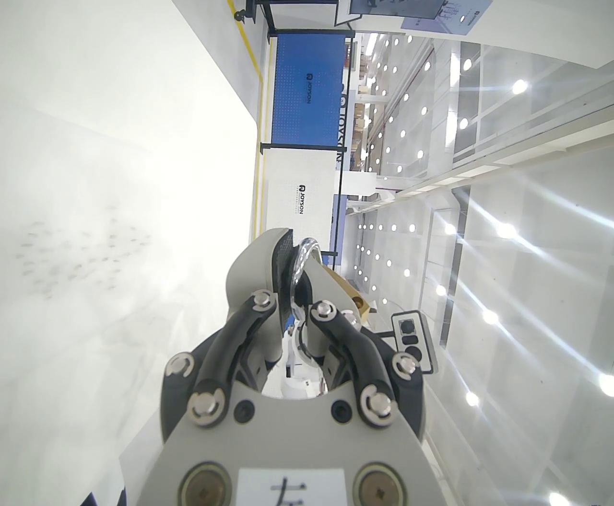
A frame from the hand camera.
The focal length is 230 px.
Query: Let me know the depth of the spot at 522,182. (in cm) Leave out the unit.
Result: 613.0
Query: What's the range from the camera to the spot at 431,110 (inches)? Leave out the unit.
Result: 334.0
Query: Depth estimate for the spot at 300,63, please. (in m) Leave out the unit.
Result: 2.846
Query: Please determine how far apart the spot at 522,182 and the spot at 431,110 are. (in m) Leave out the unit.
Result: 4.373
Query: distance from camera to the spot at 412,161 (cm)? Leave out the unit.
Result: 963.5
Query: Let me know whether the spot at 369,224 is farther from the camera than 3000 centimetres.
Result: no
